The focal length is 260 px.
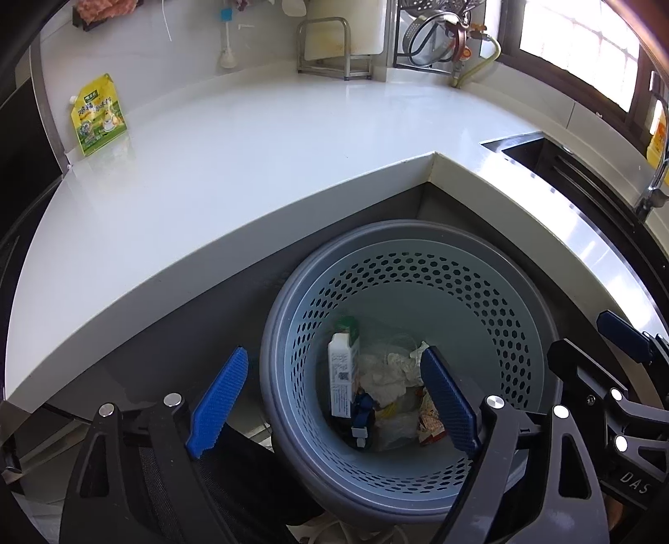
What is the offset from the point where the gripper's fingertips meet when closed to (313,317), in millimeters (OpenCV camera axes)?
(-21, 3, 125)

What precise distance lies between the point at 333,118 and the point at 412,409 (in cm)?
42.5

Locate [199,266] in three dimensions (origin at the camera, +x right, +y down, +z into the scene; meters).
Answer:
(-0.085, -0.009, 0.146)

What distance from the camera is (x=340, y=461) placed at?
182 millimetres

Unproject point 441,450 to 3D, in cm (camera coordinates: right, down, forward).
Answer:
(13.9, 22.2, 26.0)

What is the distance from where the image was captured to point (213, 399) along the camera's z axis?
0.076 m

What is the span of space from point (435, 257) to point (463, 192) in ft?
0.262

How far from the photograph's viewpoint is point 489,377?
0.262 m

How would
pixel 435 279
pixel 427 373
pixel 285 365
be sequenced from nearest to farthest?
pixel 427 373, pixel 285 365, pixel 435 279

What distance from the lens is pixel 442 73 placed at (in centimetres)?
45.5

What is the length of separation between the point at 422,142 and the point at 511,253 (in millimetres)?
149

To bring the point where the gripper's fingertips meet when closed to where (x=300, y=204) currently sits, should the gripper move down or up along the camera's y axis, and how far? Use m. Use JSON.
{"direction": "up", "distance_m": 0.086}

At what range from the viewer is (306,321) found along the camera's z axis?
241mm

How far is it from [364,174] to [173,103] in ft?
1.924

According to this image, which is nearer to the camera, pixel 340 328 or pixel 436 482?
pixel 436 482

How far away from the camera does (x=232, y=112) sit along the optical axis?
1.009 feet

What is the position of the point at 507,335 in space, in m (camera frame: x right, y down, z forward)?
(0.196, 0.063, 0.237)

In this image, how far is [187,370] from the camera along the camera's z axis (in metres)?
0.204

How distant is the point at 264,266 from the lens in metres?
0.195

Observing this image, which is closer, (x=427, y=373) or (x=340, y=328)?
(x=427, y=373)

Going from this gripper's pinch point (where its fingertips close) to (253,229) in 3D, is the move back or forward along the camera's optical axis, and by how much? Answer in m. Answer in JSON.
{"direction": "forward", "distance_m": 0.026}

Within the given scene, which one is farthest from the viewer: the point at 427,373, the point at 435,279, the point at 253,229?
the point at 435,279

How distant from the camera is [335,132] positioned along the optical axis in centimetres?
23.8

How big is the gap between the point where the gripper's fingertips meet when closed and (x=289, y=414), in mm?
67

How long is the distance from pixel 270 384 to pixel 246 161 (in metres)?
0.184

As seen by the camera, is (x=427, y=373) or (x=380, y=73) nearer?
(x=427, y=373)

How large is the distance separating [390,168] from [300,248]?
0.101m
